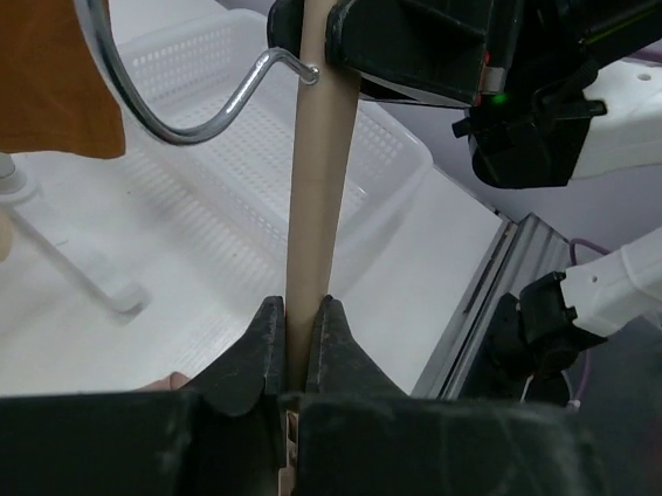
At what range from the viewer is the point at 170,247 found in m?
0.508

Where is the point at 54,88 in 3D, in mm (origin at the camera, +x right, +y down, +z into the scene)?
(-184, -106, 299)

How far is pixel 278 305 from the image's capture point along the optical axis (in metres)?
0.132

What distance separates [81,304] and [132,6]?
1.696ft

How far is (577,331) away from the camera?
474 mm

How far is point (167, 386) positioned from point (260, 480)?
1.329 feet

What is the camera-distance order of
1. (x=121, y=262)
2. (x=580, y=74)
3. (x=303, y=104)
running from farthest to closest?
(x=121, y=262) > (x=580, y=74) > (x=303, y=104)

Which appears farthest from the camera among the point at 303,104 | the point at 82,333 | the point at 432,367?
the point at 432,367

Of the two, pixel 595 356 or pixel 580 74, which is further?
pixel 595 356

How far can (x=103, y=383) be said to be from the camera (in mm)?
407

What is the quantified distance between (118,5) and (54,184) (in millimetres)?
368

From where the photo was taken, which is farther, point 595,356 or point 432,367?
point 595,356

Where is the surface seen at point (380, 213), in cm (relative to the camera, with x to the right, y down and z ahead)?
(5.6, -3.9, 52.3)

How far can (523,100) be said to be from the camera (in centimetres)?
26.9

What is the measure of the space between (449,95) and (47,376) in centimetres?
40.7

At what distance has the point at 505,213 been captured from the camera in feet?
2.668

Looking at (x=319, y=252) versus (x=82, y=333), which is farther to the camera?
(x=82, y=333)

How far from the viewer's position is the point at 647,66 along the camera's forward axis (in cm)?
29.7

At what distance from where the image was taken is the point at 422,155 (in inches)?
23.86

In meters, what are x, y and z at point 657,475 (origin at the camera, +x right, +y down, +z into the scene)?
(0.417, 0.290, 0.583)

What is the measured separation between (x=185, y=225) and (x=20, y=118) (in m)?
0.230

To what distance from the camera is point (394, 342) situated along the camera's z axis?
21.77 inches

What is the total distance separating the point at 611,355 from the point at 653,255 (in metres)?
0.323
